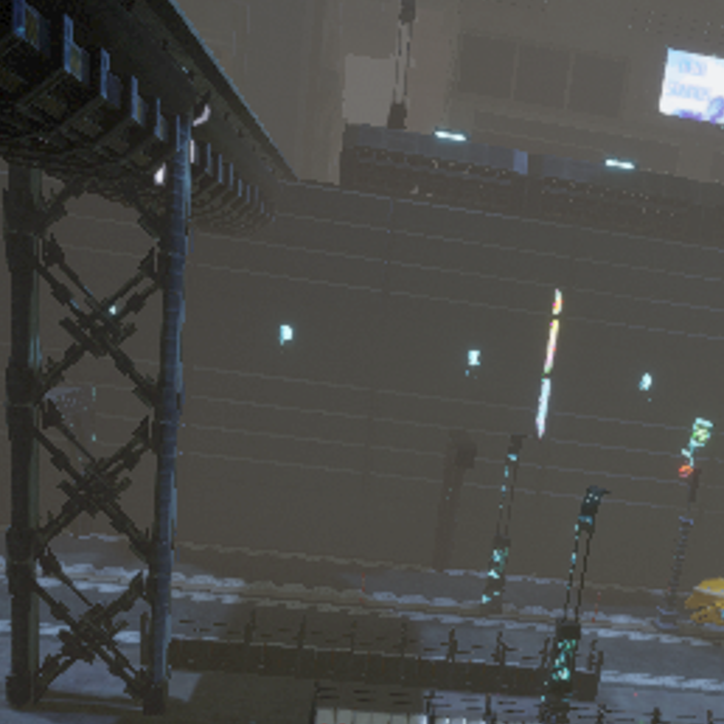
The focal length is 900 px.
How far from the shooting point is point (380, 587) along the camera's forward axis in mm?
27970

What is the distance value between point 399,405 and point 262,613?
29.6 feet

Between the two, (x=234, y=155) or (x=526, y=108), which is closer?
(x=234, y=155)

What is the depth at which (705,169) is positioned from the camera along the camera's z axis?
44.6 meters

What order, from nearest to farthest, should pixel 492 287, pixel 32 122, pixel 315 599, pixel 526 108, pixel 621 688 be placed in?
pixel 32 122, pixel 621 688, pixel 315 599, pixel 492 287, pixel 526 108

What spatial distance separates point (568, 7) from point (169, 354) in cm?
3398

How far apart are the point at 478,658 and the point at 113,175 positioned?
13951 millimetres

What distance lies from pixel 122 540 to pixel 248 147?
1405cm

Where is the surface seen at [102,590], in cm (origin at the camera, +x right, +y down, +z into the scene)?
(-714, 649, 2551)

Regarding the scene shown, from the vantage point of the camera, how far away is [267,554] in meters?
30.6

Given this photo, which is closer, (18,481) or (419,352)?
(18,481)

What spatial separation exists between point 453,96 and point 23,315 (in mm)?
31168

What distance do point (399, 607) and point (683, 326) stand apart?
13.6m

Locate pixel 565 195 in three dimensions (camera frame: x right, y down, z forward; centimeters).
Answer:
(684, -528, 3073)

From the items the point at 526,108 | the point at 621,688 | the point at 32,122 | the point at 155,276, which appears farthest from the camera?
the point at 526,108

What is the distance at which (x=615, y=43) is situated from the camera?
44581mm

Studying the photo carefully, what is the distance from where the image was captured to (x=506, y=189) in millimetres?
30962

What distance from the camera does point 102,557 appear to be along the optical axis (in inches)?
1128

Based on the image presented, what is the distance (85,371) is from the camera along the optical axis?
30.9 m

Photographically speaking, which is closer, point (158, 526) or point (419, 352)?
point (158, 526)

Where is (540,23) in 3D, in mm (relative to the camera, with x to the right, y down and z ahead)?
(8500, -14965, 44638)

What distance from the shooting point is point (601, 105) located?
1769 inches

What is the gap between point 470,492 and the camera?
30.7 metres
